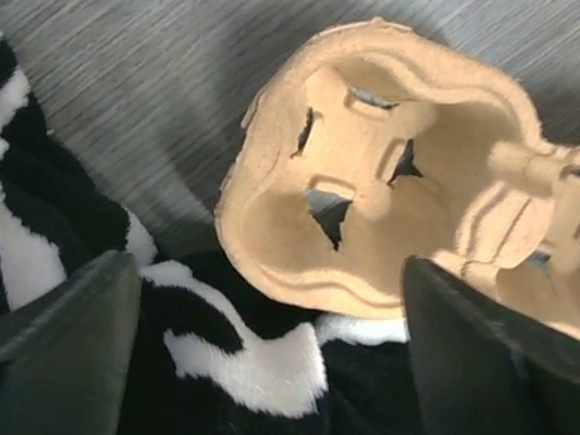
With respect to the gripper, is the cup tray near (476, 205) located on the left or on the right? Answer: Confirmed: right.
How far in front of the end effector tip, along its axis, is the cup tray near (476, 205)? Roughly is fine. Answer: The cup tray near (476, 205) is 2 in ahead.
